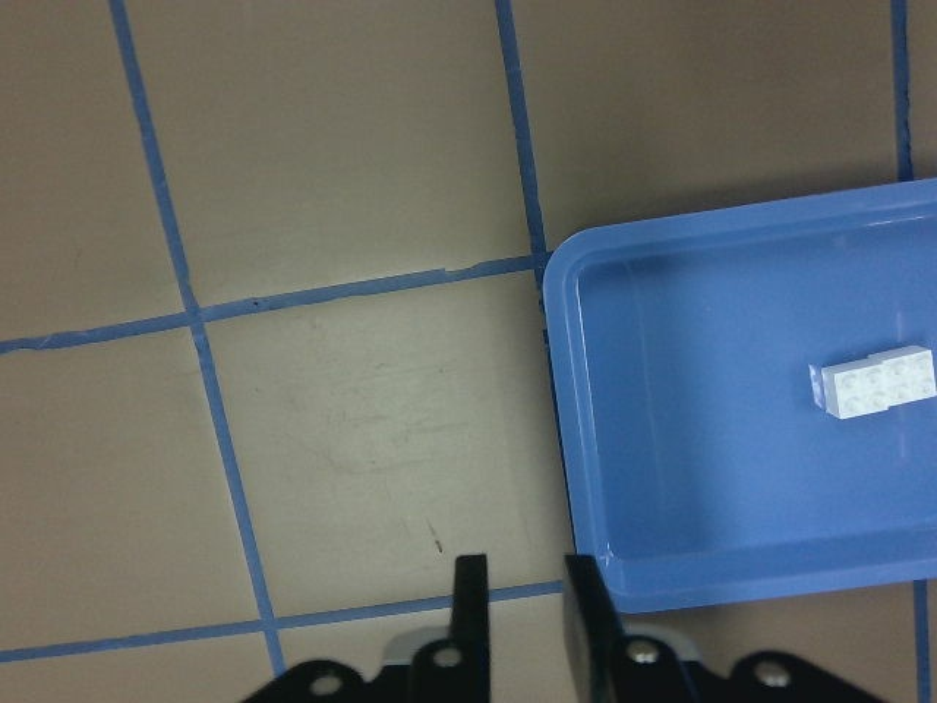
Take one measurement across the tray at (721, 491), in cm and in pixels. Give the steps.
Physical size: about 26.4 cm
Edges: (736, 208), (783, 594)
Size in the image = sqrt((783 - 736)^2 + (594 - 208)^2) = 389 px
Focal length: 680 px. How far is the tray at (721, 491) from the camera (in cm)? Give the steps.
Depth = focal length * physical size / size in the image = 680 * 26.4 / 389 = 46.1 cm
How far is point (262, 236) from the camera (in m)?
0.459
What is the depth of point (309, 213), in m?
0.455
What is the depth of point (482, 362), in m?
0.473
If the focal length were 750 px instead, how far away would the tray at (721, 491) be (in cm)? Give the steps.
Depth = focal length * physical size / size in the image = 750 * 26.4 / 389 = 50.9 cm
